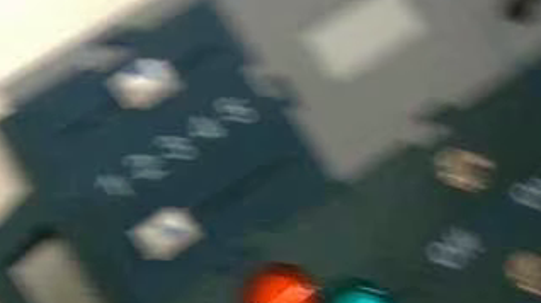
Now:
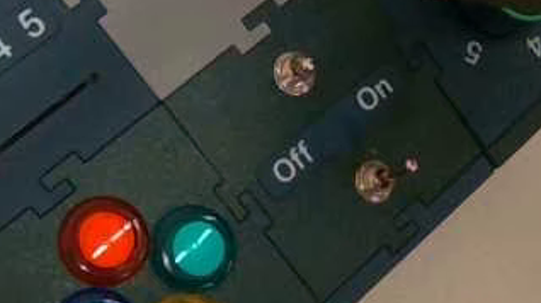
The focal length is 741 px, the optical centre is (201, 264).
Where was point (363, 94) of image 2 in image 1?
[526, 193]
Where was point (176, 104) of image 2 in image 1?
[352, 188]
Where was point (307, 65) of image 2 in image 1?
[474, 162]
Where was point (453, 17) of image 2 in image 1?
out of view
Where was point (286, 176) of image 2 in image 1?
[449, 261]
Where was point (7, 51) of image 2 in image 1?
[219, 132]
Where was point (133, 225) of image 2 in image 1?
[306, 290]
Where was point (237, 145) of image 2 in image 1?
[405, 229]
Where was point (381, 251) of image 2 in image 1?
out of view
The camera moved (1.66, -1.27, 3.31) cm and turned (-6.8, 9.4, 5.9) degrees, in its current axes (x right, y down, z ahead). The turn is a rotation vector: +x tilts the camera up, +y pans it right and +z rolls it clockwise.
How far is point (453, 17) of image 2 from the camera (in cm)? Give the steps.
In image 1: out of view, so can't triangulate
Depth ≈ 30.8 cm
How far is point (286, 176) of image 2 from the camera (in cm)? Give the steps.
In image 1: (449, 261)
Lens distortion: small
Corrected for the turn = (449, 261) rotated by (6.8, -9.4, -5.9) degrees = (315, 156)
Parallax in x = 315 - 286 = 29 px
Pixels from centre = 315 - 201 = 114 px
Depth = (focal length · move right - pixels from centre · move ahead) / parallax = (741 · 1.66 - 114 · 3.31) / 29 = (1230.06 - 377.34) / 29 = 852.72 / 29 = 29.4 cm
